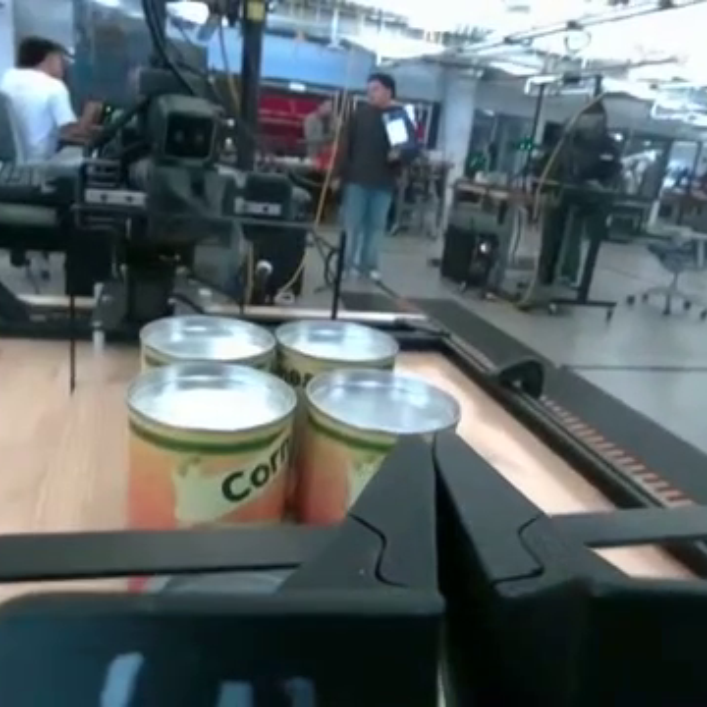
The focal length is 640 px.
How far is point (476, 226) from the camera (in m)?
5.326
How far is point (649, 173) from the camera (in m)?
5.093
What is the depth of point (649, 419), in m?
3.182
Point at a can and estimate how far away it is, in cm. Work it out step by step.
Pixel: (193, 336)
Edges: (142, 342), (273, 342)
Size in the image = 273 - 142 = 131 px
True size ≈ 6.4 cm
Distance = focal length · true size / size in the image = 640 · 6.4 / 131 = 31.3 cm
